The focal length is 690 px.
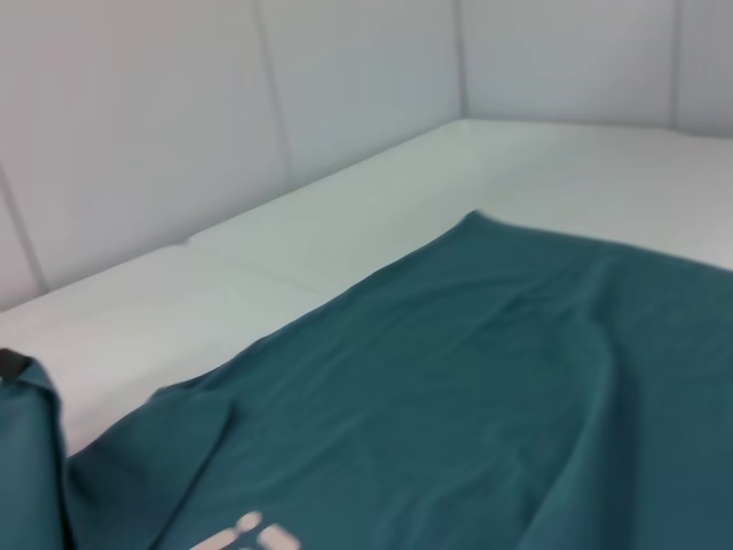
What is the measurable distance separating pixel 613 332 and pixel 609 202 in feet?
0.922

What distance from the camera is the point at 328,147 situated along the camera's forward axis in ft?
3.514

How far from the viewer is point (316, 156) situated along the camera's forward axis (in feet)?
3.481

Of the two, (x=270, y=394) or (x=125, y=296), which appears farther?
(x=125, y=296)

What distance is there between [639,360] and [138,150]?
655 mm

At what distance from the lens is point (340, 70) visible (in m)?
1.049

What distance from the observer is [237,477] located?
1.542 feet

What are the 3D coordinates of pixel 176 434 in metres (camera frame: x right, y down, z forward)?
(-0.147, 0.117, 0.520)

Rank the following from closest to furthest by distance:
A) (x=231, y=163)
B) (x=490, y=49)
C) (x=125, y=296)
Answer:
(x=125, y=296) < (x=231, y=163) < (x=490, y=49)

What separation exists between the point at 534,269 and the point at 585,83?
0.490m

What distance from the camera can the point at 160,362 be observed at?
25.31 inches

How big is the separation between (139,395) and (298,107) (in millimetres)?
555

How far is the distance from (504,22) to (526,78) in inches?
3.66

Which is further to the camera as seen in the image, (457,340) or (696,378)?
(457,340)

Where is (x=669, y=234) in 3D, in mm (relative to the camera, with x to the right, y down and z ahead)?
(292, -43, 692)

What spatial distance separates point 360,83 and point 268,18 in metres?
0.183

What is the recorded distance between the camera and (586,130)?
3.452 ft

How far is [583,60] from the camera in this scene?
1026mm

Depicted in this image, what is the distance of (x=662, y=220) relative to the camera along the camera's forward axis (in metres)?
0.722

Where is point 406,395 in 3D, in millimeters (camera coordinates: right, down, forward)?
(24, 89, 522)

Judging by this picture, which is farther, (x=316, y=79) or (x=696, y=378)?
(x=316, y=79)

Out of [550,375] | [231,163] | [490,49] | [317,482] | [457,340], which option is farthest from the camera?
[490,49]

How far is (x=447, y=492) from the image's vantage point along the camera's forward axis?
42.7 centimetres
